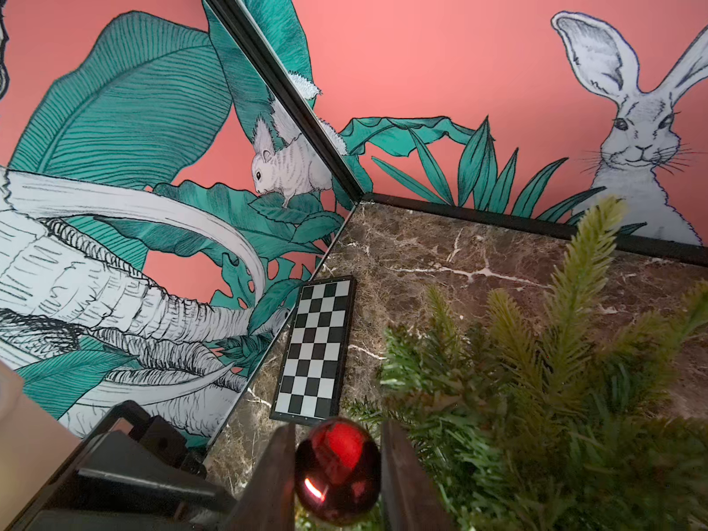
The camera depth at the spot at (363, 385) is 53 cm.
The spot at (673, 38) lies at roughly 28 cm from the camera.
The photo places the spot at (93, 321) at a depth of 47 cm.
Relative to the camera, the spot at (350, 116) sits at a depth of 59 cm.
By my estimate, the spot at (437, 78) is 43 cm from the camera.
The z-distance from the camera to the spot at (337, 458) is 8 cm.
